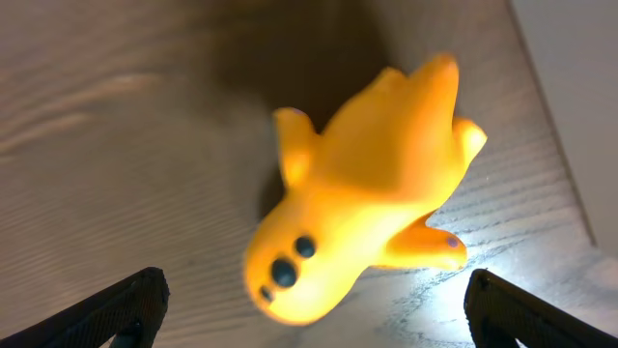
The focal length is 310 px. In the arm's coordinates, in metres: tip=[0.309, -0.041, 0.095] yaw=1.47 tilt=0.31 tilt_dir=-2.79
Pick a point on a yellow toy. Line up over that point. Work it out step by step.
Yellow toy: at (372, 174)
Going straight down, the gripper lands at: (321, 239)
Gap right in the image ≈ 0.020 m
Gap up in the image ≈ 0.027 m
Image right, in the arm's axes = (cos(yaw), sin(yaw)) = (cos(1.47), sin(1.47)) = (0.101, 0.995)
Image up, in the arm's axes = (-sin(yaw), cos(yaw)) = (-0.995, 0.101)
Move = gap right · image right + gap up · image up = 0.020 · (0.101, 0.995) + 0.027 · (-0.995, 0.101) = (-0.025, 0.023) m
Target = tip + move = (0.309, -0.041) + (-0.025, 0.023) = (0.284, -0.018) m
Length of the move = √((-0.025)² + 0.023²) = 0.034 m
Lined up already (within 0.02 m)? 0.034 ≥ 0.02, so no
